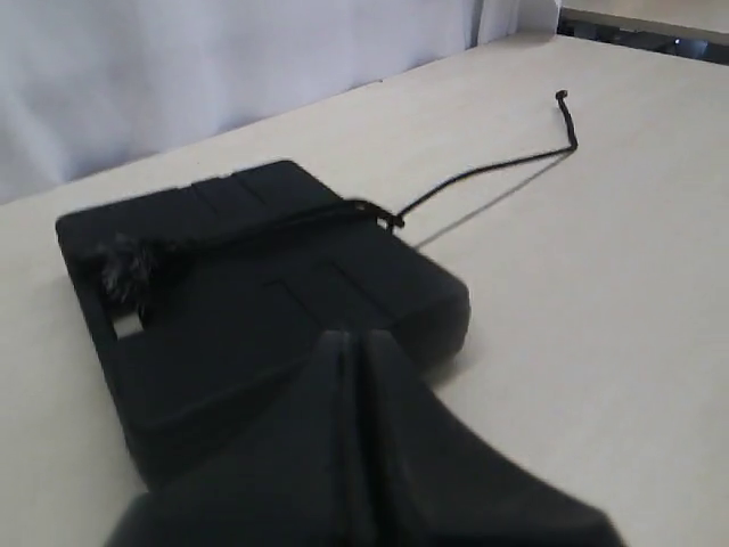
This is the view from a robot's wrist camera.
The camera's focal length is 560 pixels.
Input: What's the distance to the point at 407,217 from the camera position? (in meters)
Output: about 0.547 meters
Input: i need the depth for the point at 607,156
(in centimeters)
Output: about 63.6 centimeters
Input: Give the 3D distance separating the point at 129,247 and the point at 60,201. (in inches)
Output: about 13.2 inches
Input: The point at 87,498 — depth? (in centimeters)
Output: about 31.2 centimeters
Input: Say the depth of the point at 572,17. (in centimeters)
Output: about 139.9 centimeters
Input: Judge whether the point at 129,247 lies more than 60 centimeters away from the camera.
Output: no
